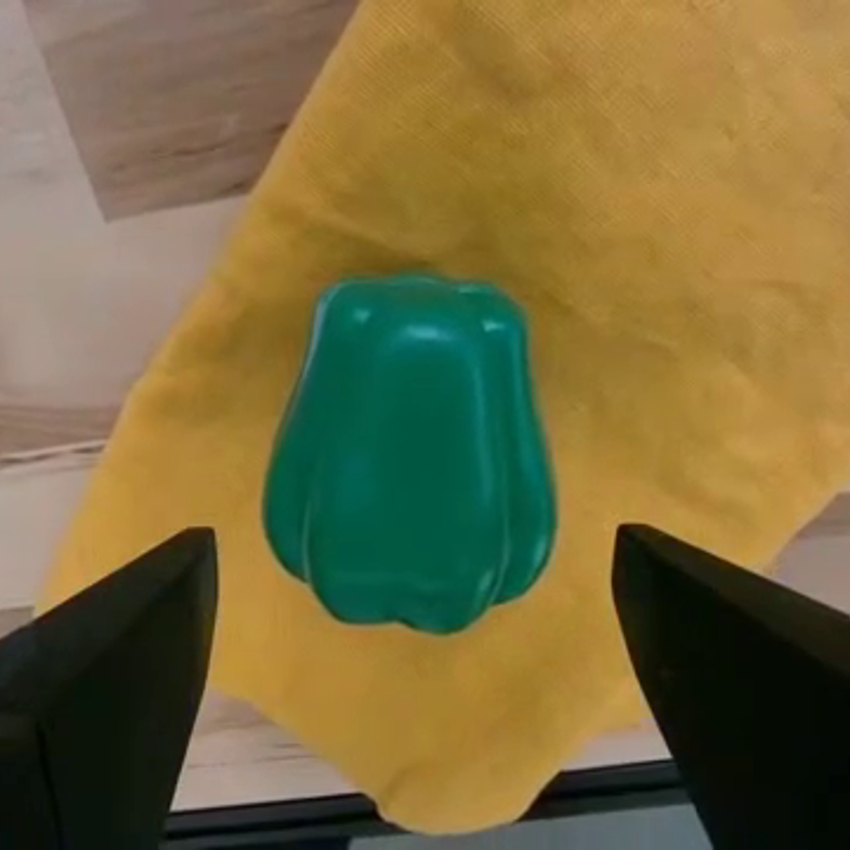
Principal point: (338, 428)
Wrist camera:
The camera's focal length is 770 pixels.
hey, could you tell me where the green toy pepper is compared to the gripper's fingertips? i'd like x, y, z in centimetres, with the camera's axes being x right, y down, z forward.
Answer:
-0.1, -1.5, 0.0
